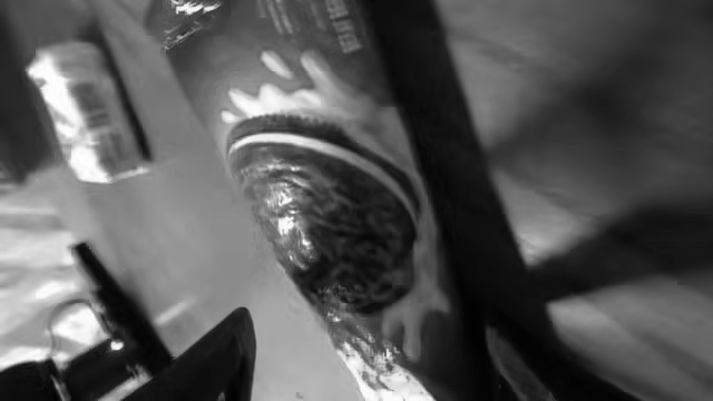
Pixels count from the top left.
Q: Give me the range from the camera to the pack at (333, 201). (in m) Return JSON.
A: {"estimate_m": 0.07}
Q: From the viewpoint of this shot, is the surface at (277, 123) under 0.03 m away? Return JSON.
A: {"estimate": false}
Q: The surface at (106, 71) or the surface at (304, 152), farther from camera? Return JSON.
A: {"estimate": "surface at (106, 71)"}
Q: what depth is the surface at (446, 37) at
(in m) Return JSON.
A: {"estimate_m": 0.07}
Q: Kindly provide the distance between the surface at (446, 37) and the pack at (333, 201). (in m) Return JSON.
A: {"estimate_m": 0.04}
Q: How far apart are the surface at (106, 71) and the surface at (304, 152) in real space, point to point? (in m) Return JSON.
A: {"estimate_m": 0.18}
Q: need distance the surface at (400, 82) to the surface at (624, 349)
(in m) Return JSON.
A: {"estimate_m": 0.07}
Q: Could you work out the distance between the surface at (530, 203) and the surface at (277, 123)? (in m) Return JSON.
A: {"estimate_m": 0.05}
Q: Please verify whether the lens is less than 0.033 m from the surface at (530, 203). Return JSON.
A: {"estimate": false}
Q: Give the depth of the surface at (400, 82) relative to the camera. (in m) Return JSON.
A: {"estimate_m": 0.08}
